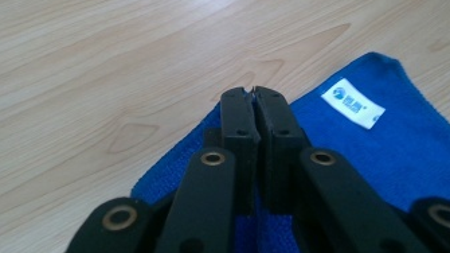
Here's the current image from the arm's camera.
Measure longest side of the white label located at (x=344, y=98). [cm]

Somewhere around 3.5 cm.

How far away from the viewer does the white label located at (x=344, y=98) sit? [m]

The camera is 0.189 m from the white label located at (x=344, y=98).

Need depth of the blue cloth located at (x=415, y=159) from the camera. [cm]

17.2 cm or so.

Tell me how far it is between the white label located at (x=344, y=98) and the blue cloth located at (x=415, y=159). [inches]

Straight line: 2.1 in.

